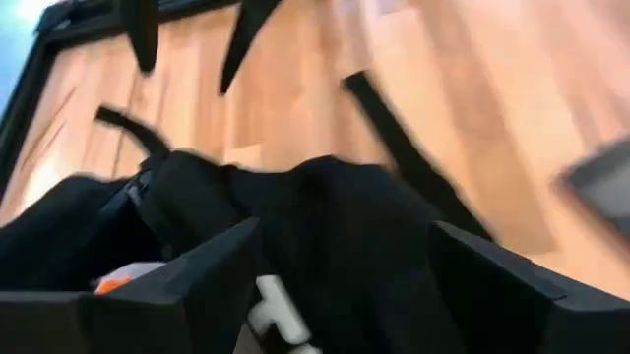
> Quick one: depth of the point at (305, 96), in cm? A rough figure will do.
About 33 centimetres.
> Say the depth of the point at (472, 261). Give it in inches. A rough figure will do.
Maybe 3 inches.
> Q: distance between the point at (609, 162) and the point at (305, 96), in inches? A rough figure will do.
Somewhere around 10 inches.
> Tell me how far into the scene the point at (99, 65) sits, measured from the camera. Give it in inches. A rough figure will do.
The point at (99, 65) sits about 17 inches away.
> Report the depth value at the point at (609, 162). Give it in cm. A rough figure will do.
The depth is 24 centimetres.
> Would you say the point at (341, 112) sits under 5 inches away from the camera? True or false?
false
